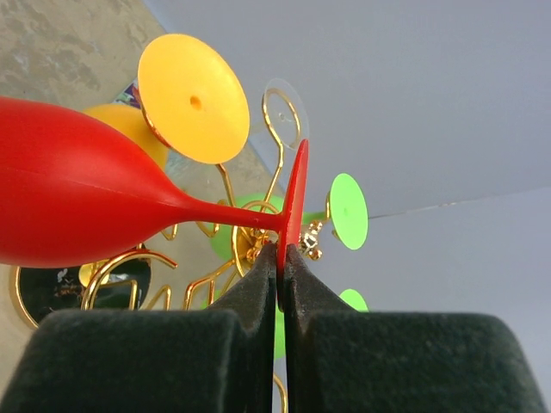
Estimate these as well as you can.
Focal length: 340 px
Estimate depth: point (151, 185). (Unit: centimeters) 14.5 cm from the camera.
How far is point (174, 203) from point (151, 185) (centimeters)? About 1.2 cm, straight-line.
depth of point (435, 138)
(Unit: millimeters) 602 mm.
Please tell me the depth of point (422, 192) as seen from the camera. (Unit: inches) 27.5 in, roughly.
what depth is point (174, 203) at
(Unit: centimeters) 14.6 cm from the camera.
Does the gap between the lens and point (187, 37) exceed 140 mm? Yes.
